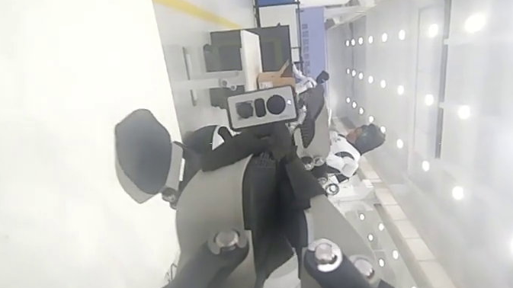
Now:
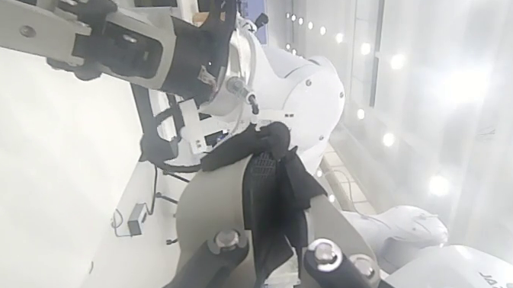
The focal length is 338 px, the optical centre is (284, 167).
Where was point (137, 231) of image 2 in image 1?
hidden
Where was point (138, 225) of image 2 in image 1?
hidden
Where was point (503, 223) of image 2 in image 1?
out of view
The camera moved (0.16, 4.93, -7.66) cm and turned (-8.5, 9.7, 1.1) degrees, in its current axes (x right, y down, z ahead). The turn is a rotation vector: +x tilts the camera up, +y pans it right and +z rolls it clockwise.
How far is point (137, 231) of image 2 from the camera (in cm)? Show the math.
Match in image 1: hidden, so can't triangulate
Depth by eye ≈ 254.6 cm
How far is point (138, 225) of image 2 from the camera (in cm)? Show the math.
Match in image 1: hidden, so can't triangulate
Depth by eye ≈ 252.5 cm
